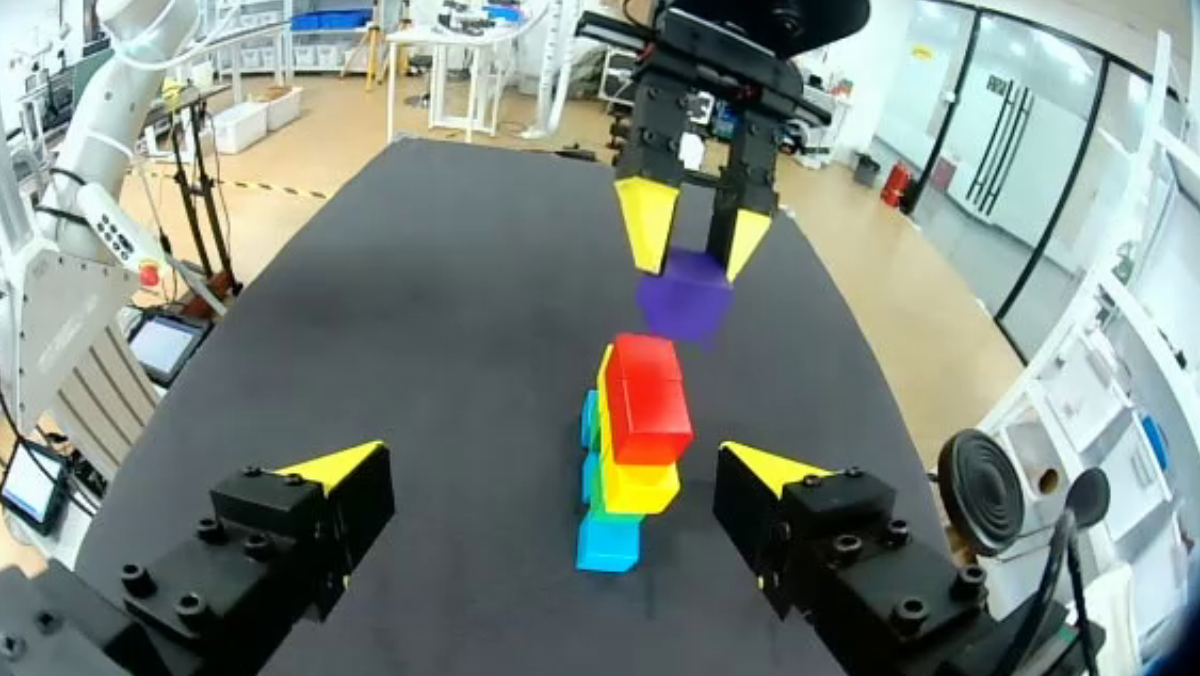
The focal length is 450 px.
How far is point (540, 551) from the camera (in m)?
0.238
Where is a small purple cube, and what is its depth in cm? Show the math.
Position in the image: (680, 301)
Opposite edges: (641, 286), (729, 304)
Size in pixels = √((729 − 641)² + (304 − 286)²) = 90 px
Actual size ≈ 3.9 cm
Depth = focal length × actual size / size in pixels = 450 × 3.9 / 90 = 19.5 cm
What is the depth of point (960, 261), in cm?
266.0
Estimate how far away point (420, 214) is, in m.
0.505
